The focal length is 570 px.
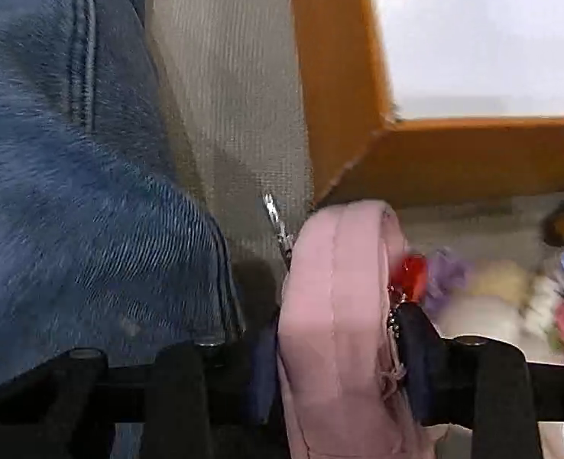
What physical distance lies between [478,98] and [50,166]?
20.1 cm

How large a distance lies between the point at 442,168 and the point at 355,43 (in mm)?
52

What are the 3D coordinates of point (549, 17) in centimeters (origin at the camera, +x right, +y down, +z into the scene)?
(14.7, -11.6, 27.6)

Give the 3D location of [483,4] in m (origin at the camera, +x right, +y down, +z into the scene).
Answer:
(0.106, -0.119, 0.272)

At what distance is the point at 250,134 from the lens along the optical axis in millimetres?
260

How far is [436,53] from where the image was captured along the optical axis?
0.868ft

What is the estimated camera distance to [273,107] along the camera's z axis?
26.3 centimetres

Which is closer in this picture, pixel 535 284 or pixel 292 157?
pixel 535 284

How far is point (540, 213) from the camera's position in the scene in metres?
0.261

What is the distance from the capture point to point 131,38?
0.218 metres

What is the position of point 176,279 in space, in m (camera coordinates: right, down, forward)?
(-0.031, 0.015, 0.163)

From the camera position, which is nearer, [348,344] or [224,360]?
[224,360]

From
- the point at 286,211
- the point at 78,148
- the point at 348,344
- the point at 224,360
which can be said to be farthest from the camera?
the point at 286,211

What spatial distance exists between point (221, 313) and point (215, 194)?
93 mm

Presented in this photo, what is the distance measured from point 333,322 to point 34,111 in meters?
0.105

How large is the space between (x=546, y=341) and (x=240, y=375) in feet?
0.396

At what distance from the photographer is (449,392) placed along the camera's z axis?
3.73 inches

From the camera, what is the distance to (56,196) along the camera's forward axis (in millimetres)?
154

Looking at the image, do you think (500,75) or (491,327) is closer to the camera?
(491,327)

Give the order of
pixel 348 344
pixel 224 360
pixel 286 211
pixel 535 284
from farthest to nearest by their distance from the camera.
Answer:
1. pixel 286 211
2. pixel 535 284
3. pixel 348 344
4. pixel 224 360

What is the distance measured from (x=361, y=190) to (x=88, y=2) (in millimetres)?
130

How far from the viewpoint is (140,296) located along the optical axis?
6.15 inches

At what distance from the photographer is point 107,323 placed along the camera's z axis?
5.84 inches
